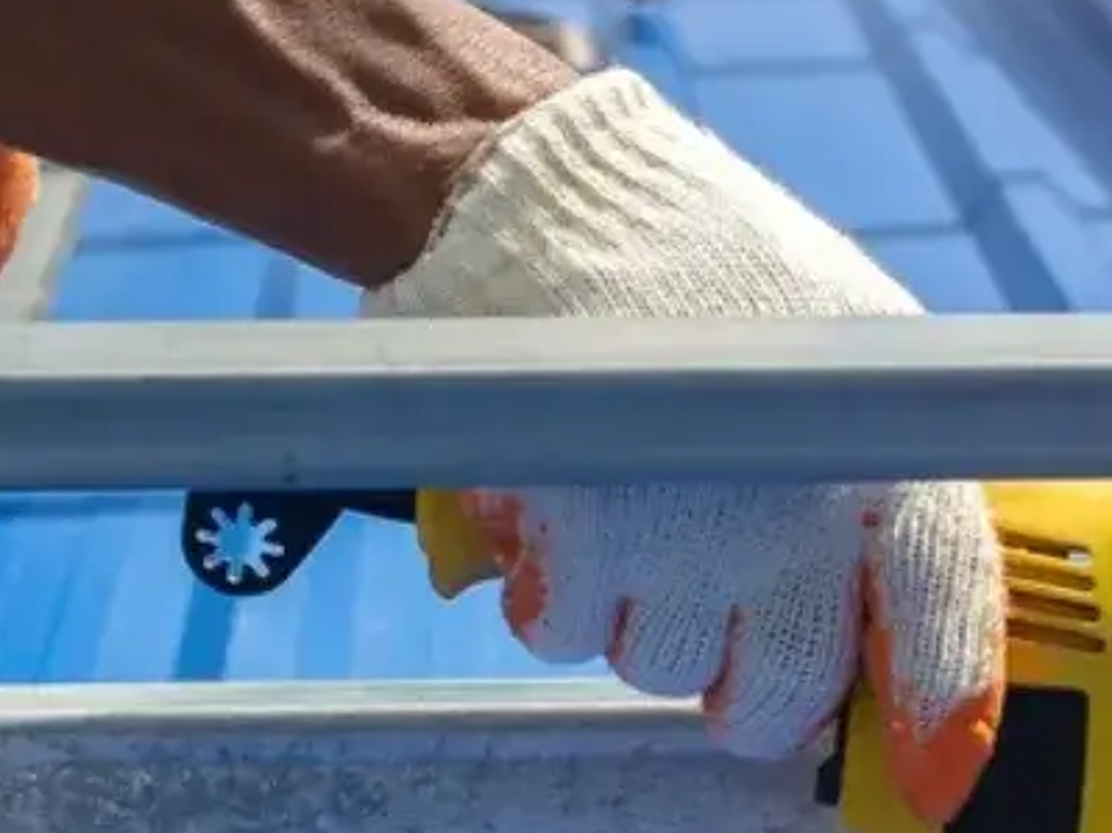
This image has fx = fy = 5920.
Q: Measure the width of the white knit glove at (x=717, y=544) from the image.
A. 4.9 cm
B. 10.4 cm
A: B. 10.4 cm
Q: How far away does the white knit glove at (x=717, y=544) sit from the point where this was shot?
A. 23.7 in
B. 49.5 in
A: B. 49.5 in
